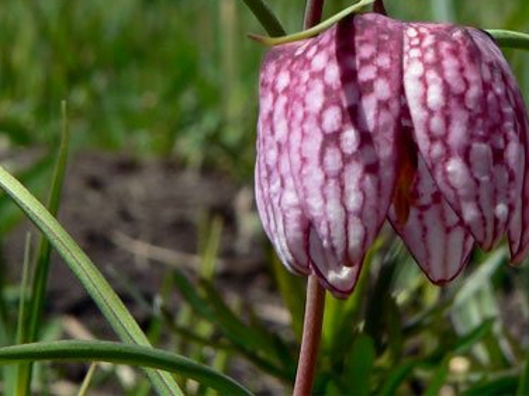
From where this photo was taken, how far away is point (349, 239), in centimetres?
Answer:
~25.7 cm
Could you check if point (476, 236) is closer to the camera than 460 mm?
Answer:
yes
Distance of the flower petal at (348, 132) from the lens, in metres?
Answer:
~0.257 m
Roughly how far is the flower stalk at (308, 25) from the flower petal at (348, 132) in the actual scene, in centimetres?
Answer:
~2.3 cm
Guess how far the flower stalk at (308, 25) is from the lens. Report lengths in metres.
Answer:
~0.274 m
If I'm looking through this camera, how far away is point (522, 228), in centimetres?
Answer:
~26.5 cm
